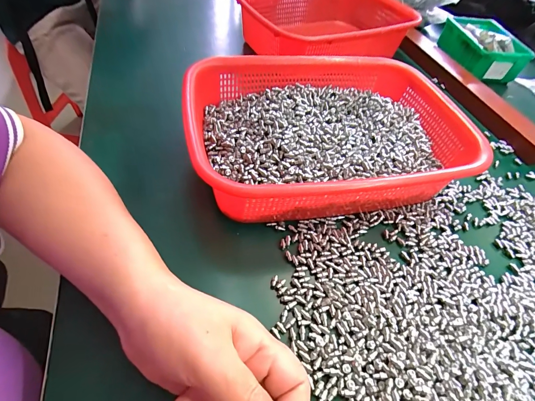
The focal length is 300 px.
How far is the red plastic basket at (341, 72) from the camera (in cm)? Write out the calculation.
Endpoints: (184, 139), (486, 139)
True size ≈ 33.5 cm
Size in the image = 486 - 184 = 302 px
Distance = focal length * true size / size in the image = 300 * 33.5 / 302 = 33.3 cm
